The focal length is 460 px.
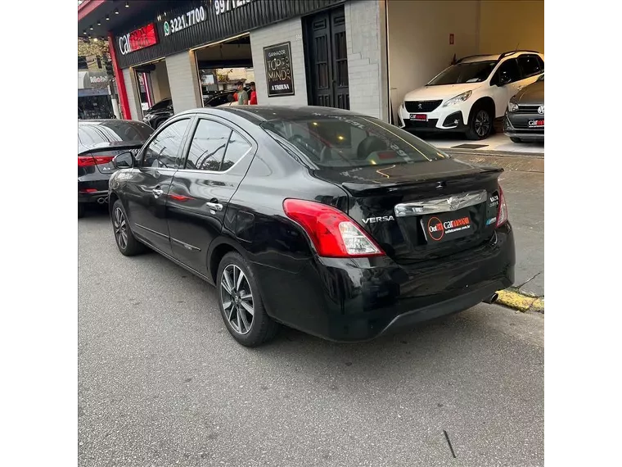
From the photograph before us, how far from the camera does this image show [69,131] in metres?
1.09

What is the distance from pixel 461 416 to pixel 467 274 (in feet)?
2.62

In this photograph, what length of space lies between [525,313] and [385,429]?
1782 millimetres

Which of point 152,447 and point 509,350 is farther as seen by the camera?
point 509,350

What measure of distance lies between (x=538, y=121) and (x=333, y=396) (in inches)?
297

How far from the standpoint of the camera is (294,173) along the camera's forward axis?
2785 mm

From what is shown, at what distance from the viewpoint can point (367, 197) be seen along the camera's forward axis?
96.8 inches

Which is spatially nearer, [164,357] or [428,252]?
[428,252]

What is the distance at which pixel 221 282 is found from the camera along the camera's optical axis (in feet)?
11.0

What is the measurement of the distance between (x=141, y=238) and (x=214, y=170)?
66.7 inches

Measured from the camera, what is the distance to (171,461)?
2246 mm

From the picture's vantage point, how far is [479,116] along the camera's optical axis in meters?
10.3

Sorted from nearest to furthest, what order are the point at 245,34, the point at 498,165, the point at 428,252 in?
the point at 428,252
the point at 498,165
the point at 245,34

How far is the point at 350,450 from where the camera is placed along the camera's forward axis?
7.39 feet

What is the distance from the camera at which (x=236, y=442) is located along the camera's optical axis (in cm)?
235

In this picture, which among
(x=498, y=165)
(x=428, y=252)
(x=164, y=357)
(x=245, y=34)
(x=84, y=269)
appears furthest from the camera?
(x=245, y=34)

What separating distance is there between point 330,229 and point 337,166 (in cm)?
58

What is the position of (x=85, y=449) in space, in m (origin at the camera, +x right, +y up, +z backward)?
(-1.17, -1.11, -2.37)

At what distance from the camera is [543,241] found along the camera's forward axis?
15.3 ft

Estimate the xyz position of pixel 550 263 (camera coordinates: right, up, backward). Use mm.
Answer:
(883, -110, -1690)

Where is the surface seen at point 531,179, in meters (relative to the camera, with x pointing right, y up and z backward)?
(3.27, 0.79, -6.79)

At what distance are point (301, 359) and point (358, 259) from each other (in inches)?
39.7

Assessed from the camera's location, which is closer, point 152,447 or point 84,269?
point 152,447
